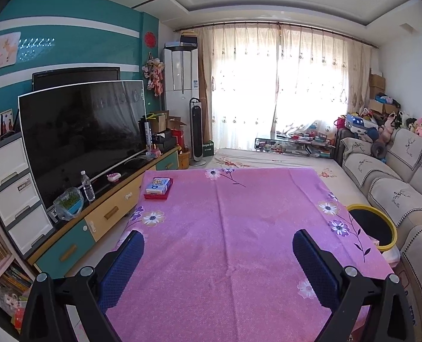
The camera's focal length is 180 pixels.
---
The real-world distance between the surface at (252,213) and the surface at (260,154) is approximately 222.4 centimetres.
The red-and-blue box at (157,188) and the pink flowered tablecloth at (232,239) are 27.3 centimetres apart.
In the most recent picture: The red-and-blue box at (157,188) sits 52.2 centimetres from the camera.
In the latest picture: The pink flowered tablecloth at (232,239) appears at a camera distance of 36.7 centimetres.
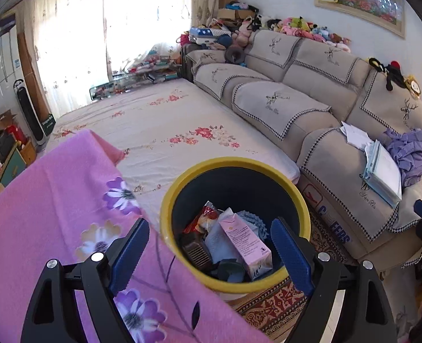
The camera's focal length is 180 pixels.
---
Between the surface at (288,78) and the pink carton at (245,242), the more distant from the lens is the surface at (288,78).
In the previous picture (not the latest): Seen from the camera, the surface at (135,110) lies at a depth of 187.6 centimetres.
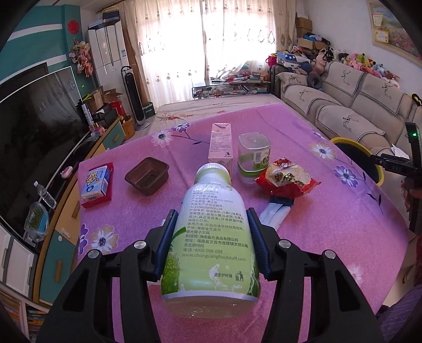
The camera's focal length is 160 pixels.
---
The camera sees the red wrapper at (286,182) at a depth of 20.4 centimetres.
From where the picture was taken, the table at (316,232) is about 18.6 centimetres away.
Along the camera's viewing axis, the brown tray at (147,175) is 30.5 centimetres out.
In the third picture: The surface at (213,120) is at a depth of 41.1 centimetres.
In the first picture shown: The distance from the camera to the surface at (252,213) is 44.9 centimetres.
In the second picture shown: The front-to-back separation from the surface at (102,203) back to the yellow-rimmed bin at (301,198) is 7.6 centimetres.
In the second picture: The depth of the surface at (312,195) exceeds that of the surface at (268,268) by 71.4 centimetres.
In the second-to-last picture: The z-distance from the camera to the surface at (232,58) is 175.9 centimetres.
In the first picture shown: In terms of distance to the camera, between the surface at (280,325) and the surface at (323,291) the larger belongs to the surface at (280,325).
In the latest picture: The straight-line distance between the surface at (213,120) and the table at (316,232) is 35.0 centimetres.
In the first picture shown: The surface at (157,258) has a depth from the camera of 31.9 centimetres.
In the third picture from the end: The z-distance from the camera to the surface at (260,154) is 256.1 centimetres.
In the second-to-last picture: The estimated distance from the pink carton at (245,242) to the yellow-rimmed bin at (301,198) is 12.2 centimetres.
